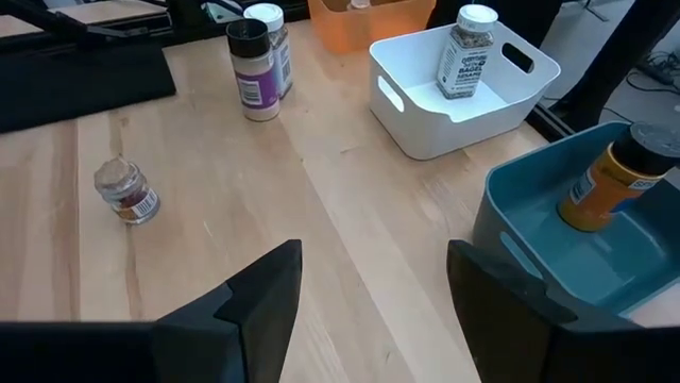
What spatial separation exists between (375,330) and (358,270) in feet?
0.181

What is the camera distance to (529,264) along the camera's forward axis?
0.265 meters

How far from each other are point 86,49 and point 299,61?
0.992ft

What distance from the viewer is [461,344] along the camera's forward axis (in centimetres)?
28.8

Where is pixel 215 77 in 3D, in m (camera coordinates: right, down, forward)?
(-0.182, -0.165, 0.489)

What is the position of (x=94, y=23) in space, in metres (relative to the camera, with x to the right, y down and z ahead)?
(-0.384, -0.261, 0.526)

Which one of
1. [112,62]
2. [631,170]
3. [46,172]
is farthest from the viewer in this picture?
[112,62]

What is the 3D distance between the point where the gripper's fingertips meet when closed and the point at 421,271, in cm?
23.2

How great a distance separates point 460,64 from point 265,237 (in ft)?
1.035

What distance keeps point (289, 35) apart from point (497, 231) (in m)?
0.454

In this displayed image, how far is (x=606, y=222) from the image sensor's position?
339 mm

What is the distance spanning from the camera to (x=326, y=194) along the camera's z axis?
37.5 centimetres

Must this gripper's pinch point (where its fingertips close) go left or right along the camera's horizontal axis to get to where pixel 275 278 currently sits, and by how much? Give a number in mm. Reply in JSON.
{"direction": "left", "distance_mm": 26}

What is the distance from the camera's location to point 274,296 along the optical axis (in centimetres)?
7.7

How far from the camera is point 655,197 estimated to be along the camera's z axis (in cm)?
34.0

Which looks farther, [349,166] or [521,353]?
[349,166]

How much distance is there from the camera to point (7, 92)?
1.392ft

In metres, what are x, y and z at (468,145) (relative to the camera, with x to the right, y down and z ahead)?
(0.153, -0.058, 0.420)

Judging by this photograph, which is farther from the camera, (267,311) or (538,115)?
(538,115)

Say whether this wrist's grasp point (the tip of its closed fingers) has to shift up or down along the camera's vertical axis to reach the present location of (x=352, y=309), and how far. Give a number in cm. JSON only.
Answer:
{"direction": "down", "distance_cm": 8.3}

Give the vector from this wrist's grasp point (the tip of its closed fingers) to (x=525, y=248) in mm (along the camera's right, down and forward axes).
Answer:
(129, 24, 153)

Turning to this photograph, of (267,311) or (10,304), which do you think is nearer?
(267,311)

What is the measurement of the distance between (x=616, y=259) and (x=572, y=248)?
41 mm

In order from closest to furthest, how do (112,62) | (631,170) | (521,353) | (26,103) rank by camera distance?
(521,353) < (631,170) < (26,103) < (112,62)

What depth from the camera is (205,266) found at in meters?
0.321

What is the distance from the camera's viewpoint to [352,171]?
39.5cm

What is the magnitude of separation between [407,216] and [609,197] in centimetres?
18.4
